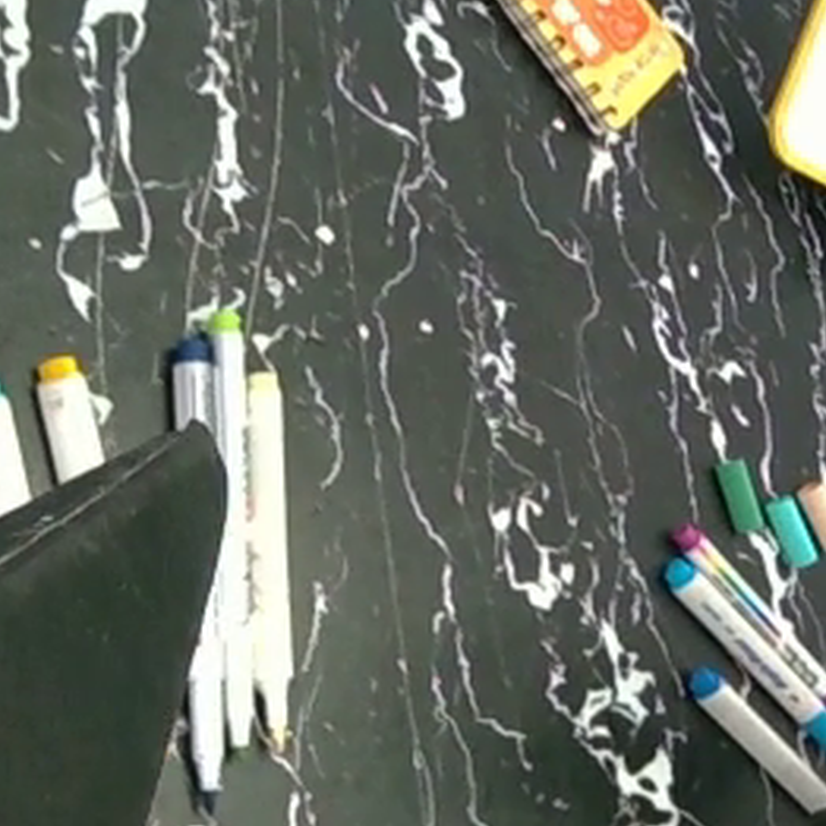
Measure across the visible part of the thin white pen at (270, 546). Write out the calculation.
True size: about 11.1 cm
Endpoints: (265, 373), (276, 748)
Apparent size = sqrt((276 - 265)^2 + (748 - 373)^2) = 375 px
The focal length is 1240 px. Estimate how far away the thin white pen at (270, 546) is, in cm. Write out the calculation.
Distance = focal length * true size / apparent size = 1240 * 11.1 / 375 = 36.7 cm
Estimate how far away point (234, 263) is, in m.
0.400
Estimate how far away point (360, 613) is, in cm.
39.2
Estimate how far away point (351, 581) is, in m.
0.393
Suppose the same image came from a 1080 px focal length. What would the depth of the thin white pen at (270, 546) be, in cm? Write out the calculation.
Distance = focal length * true size / apparent size = 1080 * 11.1 / 375 = 32.0 cm
